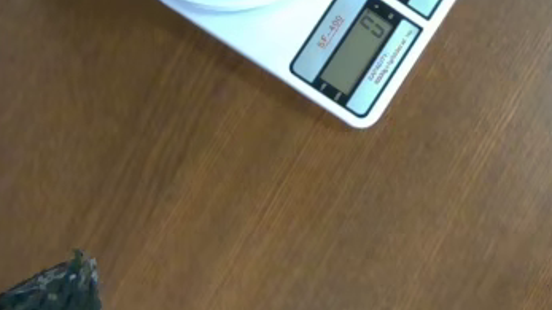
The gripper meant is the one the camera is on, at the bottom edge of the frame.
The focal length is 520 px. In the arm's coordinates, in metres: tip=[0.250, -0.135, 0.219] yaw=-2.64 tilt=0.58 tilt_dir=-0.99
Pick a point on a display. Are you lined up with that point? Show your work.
Display: pixel (357, 50)
Going straight down, the gripper lands at: (362, 212)
Error right in the picture ~ -0.004 m
Error up in the picture ~ 0.099 m
Picture right, in the arm's axes = (cos(yaw), sin(yaw)) = (cos(-2.64), sin(-2.64)) = (-0.877, -0.481)
Picture up, in the arm's axes = (-sin(yaw), cos(yaw)) = (0.481, -0.877)
Move = error right * picture right + error up * picture up = -0.004 * (-0.877, -0.481) + 0.099 * (0.481, -0.877) = (0.051, -0.085) m
Goal = tip + move = (0.250, -0.135) + (0.051, -0.085) = (0.301, -0.220) m
Distance to move = sqrt(0.051**2 + (-0.085)**2) = 0.099 m
Lined up (within 0.02 m)? 0.099 >= 0.02, so no
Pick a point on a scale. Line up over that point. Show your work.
Scale: pixel (330, 16)
Going straight down, the gripper lands at: (362, 212)
Error right in the picture ~ -0.021 m
Error up in the picture ~ 0.118 m
Picture right, in the arm's axes = (cos(yaw), sin(yaw)) = (cos(-2.64), sin(-2.64)) = (-0.877, -0.481)
Picture up, in the arm's axes = (-sin(yaw), cos(yaw)) = (0.481, -0.877)
Move = error right * picture right + error up * picture up = -0.021 * (-0.877, -0.481) + 0.118 * (0.481, -0.877) = (0.075, -0.093) m
Goal = tip + move = (0.250, -0.135) + (0.075, -0.093) = (0.325, -0.228) m
Distance to move = sqrt(0.075**2 + (-0.093)**2) = 0.119 m
Lined up before the move (within 0.02 m)? 0.119 >= 0.02, so no
